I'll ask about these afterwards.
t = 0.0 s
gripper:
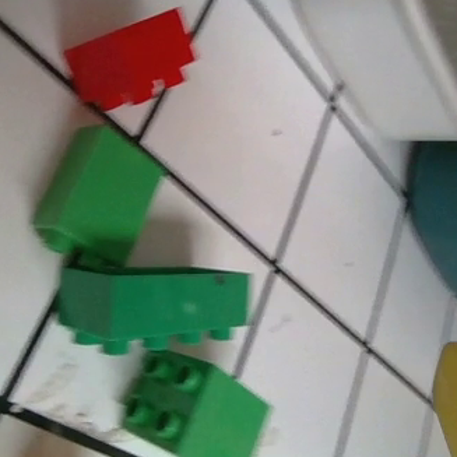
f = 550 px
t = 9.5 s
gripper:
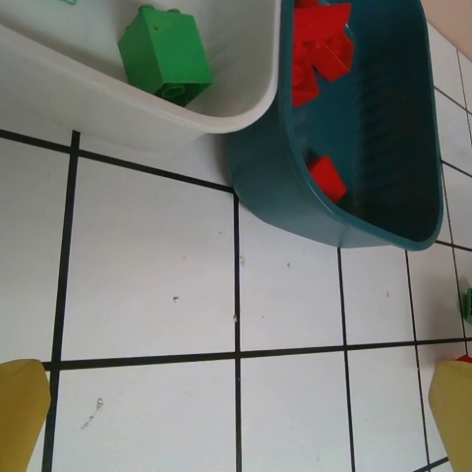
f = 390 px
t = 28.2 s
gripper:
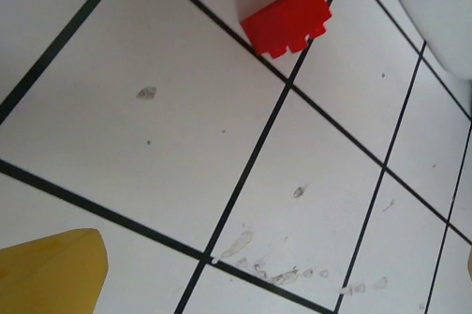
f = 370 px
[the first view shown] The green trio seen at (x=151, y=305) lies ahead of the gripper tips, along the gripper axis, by 0.067 m.
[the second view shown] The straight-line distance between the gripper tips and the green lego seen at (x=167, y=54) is 0.163 m.
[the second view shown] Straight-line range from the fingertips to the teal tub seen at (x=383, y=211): 0.248 m.
